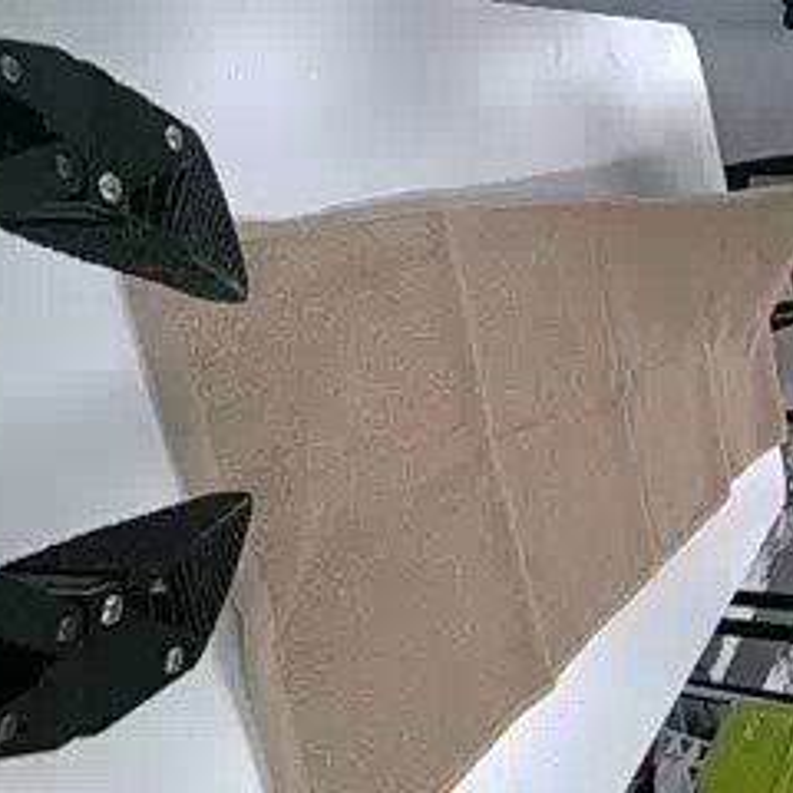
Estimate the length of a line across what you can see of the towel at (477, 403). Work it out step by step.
True span ~ 34.1 cm
Edge pixels: (471, 203), (489, 741)
Span in pixels = sqrt((489 - 471)**2 + (741 - 203)**2) = 538 px
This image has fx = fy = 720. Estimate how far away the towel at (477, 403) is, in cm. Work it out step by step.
Distance from the camera = focal length * true span / span in pixels = 720 * 34.1 / 538 = 45.6 cm
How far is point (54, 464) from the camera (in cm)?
26.7
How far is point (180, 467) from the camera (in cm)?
30.4
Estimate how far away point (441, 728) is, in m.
0.41
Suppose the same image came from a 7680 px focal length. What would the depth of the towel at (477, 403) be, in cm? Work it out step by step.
Distance from the camera = focal length * true span / span in pixels = 7680 * 34.1 / 538 = 486.8 cm
